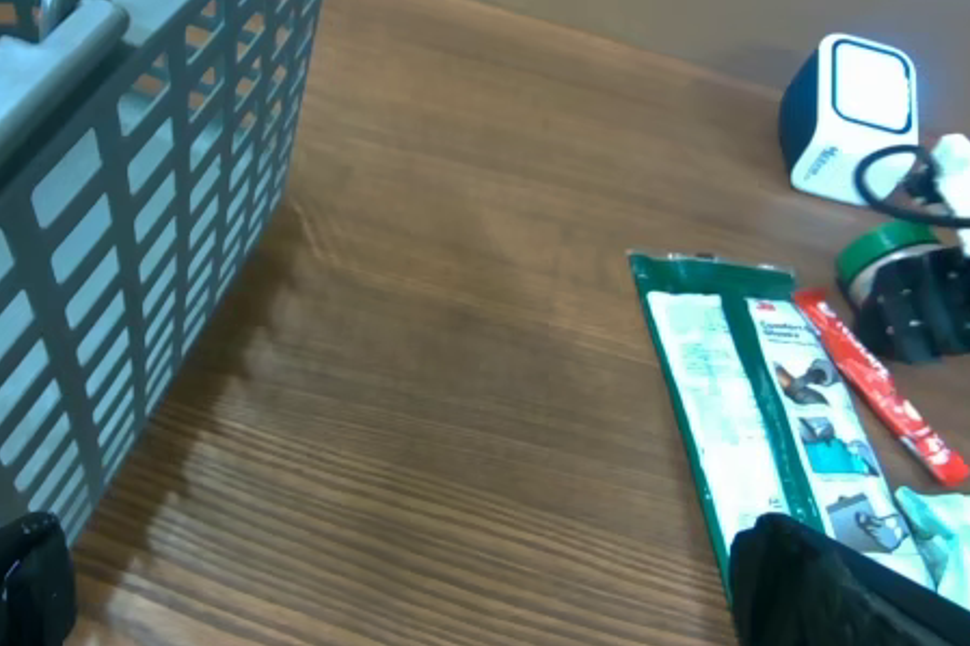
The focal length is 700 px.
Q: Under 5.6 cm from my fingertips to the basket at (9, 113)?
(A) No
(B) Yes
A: (A)
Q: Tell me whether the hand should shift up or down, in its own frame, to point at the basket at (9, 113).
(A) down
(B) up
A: (B)
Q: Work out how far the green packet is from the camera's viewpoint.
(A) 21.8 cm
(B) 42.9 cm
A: (B)
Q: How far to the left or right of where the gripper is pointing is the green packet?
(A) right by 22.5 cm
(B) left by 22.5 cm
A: (A)
